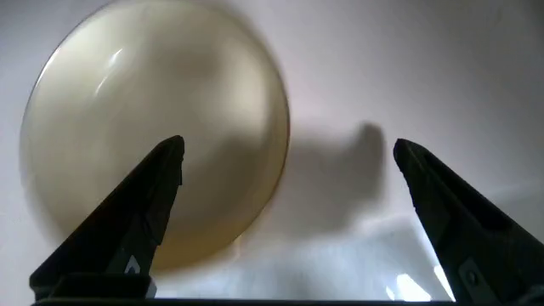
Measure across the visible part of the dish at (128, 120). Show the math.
Actual size ~ 14.3 cm
Endpoints: (35, 87), (280, 174)
Size in pixels = sqrt((280 - 35)**2 + (174 - 87)**2) = 260 px
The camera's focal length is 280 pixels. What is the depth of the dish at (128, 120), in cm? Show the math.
Distance from the camera = focal length * actual size / size in pixels = 280 * 14.3 / 260 = 15.4 cm
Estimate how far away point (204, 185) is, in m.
0.158
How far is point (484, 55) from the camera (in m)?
0.131
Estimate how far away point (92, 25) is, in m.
0.149
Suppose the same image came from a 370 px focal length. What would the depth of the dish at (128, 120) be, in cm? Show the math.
Distance from the camera = focal length * actual size / size in pixels = 370 * 14.3 / 260 = 20.4 cm
